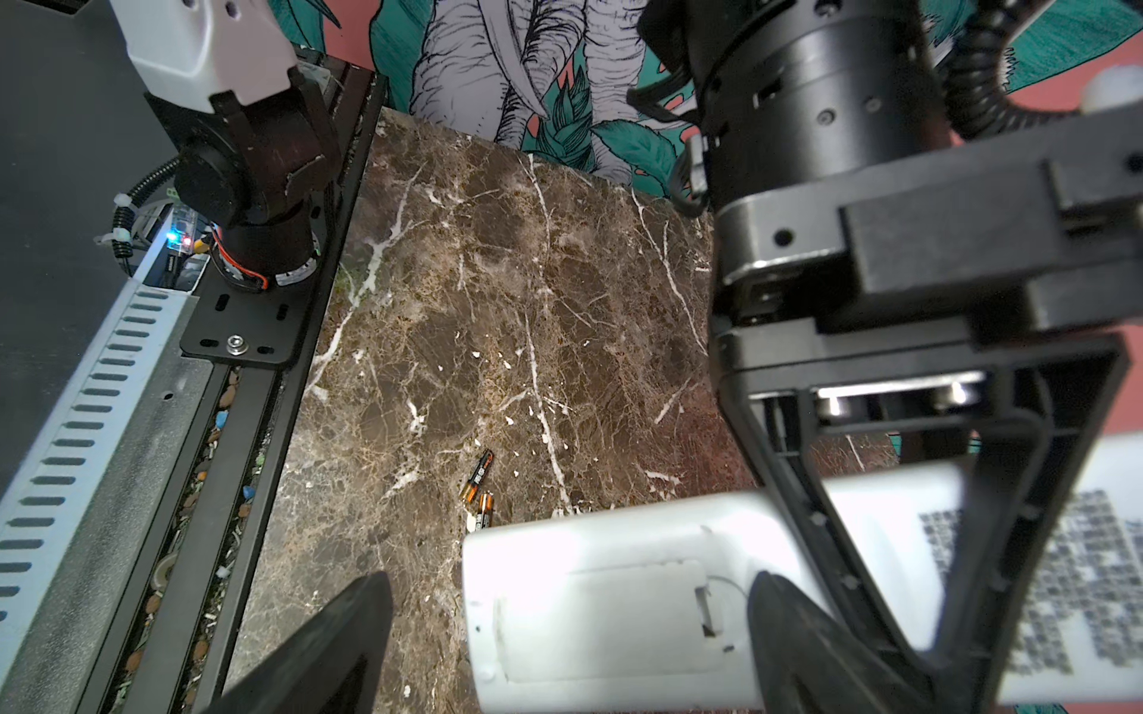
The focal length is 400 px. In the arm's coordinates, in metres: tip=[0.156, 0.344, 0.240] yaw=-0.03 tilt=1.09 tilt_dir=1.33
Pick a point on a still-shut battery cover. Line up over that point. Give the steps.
Still-shut battery cover: at (596, 619)
Spot straight below the gripper: (534, 606)
Offset right in the picture ≈ 0.014 m
Offset up in the picture ≈ -0.004 m
Picture right, in the arm's axes = (cos(yaw), sin(yaw)) = (cos(-0.03), sin(-0.03)) = (1.000, -0.030)
Picture up, in the arm's axes = (-sin(yaw), cos(yaw)) = (0.030, 1.000)
Move = offset right × picture right + offset up × picture up = 0.014 × (1.000, -0.030) + (-0.004) × (0.030, 1.000) = (0.014, -0.004) m
Target = tip + move = (0.156, 0.344) + (0.014, -0.004) = (0.170, 0.340) m
Distance to move = √(0.014² + (-0.004)²) = 0.015 m
Lined up already (within 0.02 m)? 0.015 < 0.02, so yes
